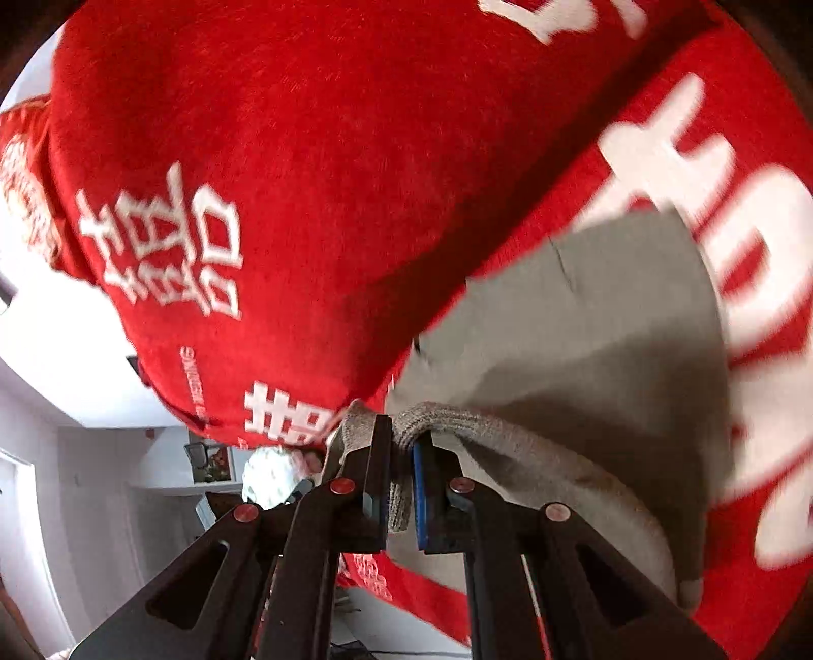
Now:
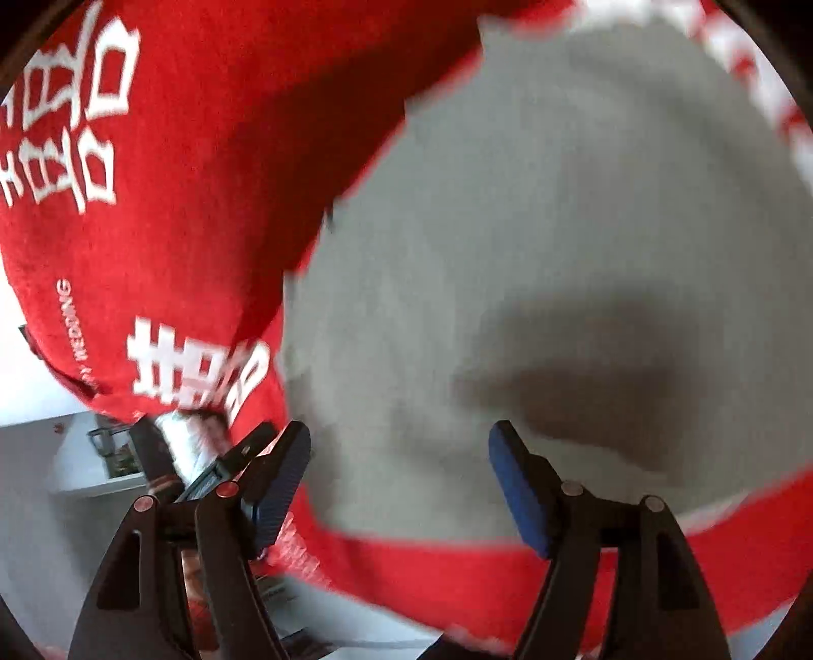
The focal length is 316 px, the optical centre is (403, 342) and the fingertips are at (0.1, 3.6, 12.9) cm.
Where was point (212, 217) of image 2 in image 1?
[324, 336]
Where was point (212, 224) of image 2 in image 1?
[324, 340]
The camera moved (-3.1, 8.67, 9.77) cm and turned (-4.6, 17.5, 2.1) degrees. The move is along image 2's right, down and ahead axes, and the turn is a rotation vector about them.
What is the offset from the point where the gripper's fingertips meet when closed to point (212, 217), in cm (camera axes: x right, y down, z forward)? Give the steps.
Same point in image 1: (324, 336)
Lens distortion: too large to triangulate
Estimated depth ≈ 23.7 cm
Right of the camera ≈ -17.8 cm
Down from the camera ≈ -11.7 cm
Offset = (right, down, depth) - fingertips = (-17.8, -11.7, 23.7) - (0.1, 3.6, 12.9) = (-17.9, -15.3, 10.8) cm
Between the fingers? no
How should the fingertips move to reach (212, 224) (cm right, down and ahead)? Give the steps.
Same point in image 1: (324, 340)
Lens distortion: too large to triangulate
Estimated depth ≈ 24.4 cm
Right of the camera ≈ -18.1 cm
Down from the camera ≈ -11.2 cm
Offset = (right, down, depth) - fingertips = (-18.1, -11.2, 24.4) - (0.1, 3.6, 12.9) = (-18.2, -14.8, 11.5) cm
Between the fingers? no
